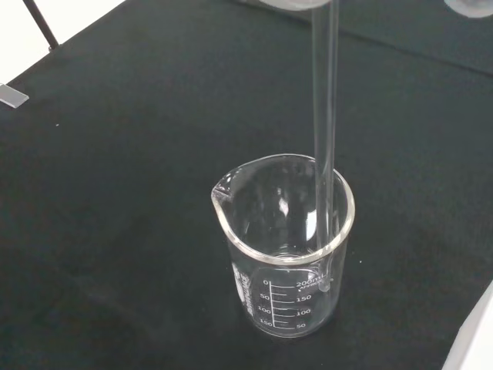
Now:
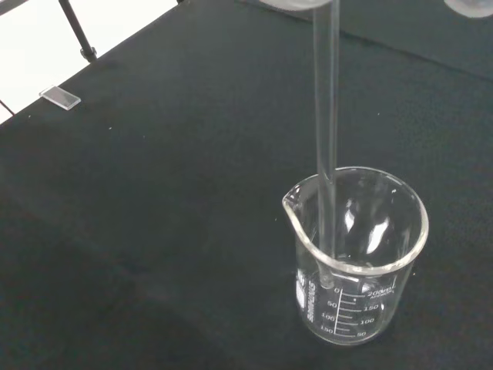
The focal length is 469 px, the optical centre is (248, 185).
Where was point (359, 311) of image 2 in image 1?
[292, 302]
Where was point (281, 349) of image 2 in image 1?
[223, 345]
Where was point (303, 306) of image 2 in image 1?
[242, 300]
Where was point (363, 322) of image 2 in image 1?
[299, 313]
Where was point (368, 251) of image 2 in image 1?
[307, 239]
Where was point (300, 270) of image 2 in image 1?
[233, 263]
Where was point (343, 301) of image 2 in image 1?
[274, 292]
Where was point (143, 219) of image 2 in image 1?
[87, 217]
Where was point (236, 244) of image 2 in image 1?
[182, 239]
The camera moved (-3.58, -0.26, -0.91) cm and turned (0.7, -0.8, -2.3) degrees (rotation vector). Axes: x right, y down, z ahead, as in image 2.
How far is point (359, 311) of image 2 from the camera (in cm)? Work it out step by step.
Match in image 1: (292, 302)
Lens distortion: small
Corrected for the turn = (292, 302) rotated by (-0.7, 0.8, 2.3) degrees = (294, 310)
Shift in x = 294 − 359 = -65 px
Pixels from centre = 294 − 248 = 46 px
Depth = (focal length × move right − pixels from centre × move ahead) ÷ shift = (469 × (-3.58) − 46 × (-0.91)) ÷ (-65) = (-1679.02 − (-41.86)) ÷ (-65) = -1637.16 ÷ (-65) = 25.2 cm
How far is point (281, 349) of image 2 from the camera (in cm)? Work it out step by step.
Match in image 1: (223, 345)
Lens distortion: small
Corrected for the turn = (223, 345) rotated by (-0.7, 0.8, 2.3) degrees = (223, 350)
Shift in x = 223 − 281 = -58 px
Pixels from centre = 223 − 248 = -25 px
Depth = (focal length × move right − pixels from centre × move ahead) ÷ shift = (469 × (-3.58) − (-25) × (-0.91)) ÷ (-58) = (-1679.02 − 22.75) ÷ (-58) = -1701.77 ÷ (-58) = 29.3 cm
